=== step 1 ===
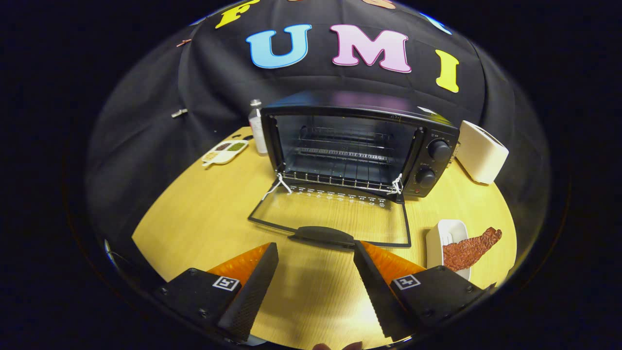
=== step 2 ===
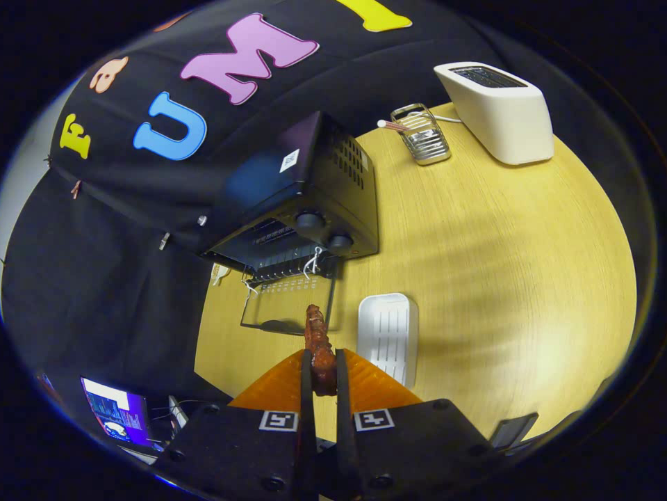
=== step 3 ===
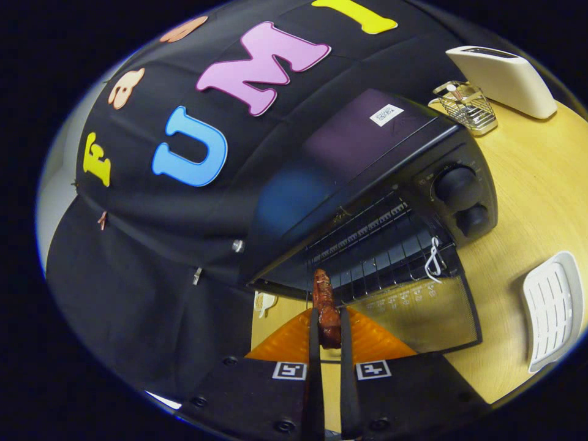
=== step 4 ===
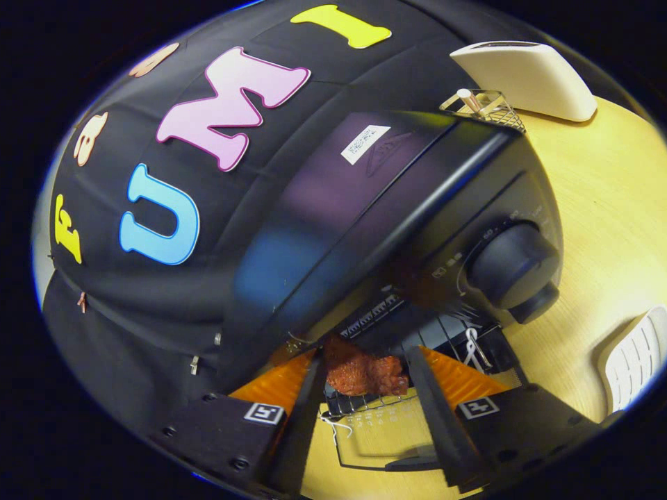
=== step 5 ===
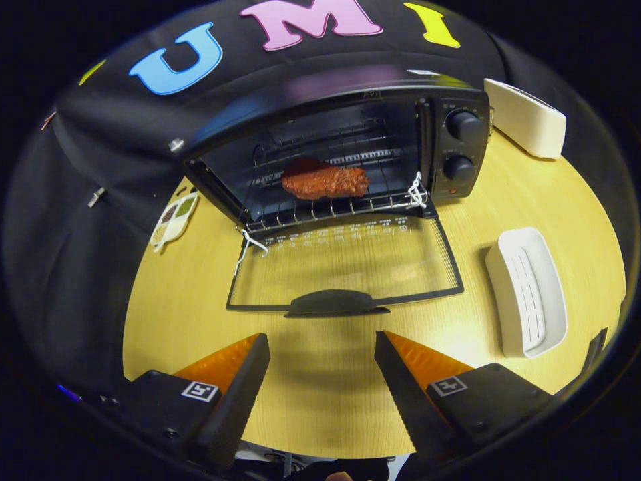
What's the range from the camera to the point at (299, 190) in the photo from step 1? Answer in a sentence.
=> The point at (299, 190) in the photo from step 1 sits about 12.5 in away.
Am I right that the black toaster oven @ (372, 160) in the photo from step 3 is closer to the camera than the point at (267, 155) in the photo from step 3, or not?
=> yes
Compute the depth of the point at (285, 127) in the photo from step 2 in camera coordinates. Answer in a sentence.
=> That's 24.0 in.
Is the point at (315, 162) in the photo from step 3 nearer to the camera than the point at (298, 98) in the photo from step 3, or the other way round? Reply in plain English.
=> Should be the point at (315, 162) in the photo from step 3.
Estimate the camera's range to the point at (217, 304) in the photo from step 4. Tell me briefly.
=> Depth: 27.4 in.
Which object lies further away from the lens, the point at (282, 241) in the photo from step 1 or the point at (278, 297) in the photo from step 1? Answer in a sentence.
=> It's the point at (282, 241) in the photo from step 1.
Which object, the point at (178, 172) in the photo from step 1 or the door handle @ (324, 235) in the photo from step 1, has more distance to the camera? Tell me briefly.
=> Probably the point at (178, 172) in the photo from step 1.
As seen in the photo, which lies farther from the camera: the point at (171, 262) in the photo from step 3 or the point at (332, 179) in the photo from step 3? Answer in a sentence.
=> The point at (171, 262) in the photo from step 3 is deeper.
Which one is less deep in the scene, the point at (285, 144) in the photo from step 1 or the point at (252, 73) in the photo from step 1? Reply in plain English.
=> The point at (285, 144) in the photo from step 1, by the look of it.
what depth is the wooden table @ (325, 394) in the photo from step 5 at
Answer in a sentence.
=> I'd estimate 7.0 in.
